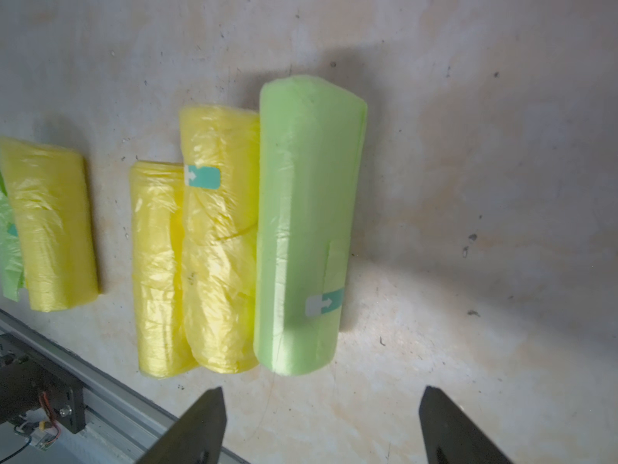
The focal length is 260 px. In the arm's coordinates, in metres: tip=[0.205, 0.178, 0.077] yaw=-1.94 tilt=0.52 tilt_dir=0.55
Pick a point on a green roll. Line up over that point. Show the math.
Green roll: pixel (304, 226)
Spot straight below the gripper: (373, 320)
Offset right in the image ≈ -0.020 m
Offset up in the image ≈ 0.055 m
Image right, in the arm's axes = (cos(yaw), sin(yaw)) = (cos(-1.94), sin(-1.94)) = (-0.361, -0.933)
Image up, in the arm's axes = (-sin(yaw), cos(yaw)) = (0.933, -0.361)
Move = offset right · image right + offset up · image up = -0.020 · (-0.361, -0.933) + 0.055 · (0.933, -0.361) = (0.059, -0.001) m
Target = tip + move = (0.205, 0.178) + (0.059, -0.001) = (0.264, 0.177) m
Length of the move = √(0.059² + (-0.001)²) = 0.059 m
Lined up already (within 0.02 m)? 0.059 ≥ 0.02, so no
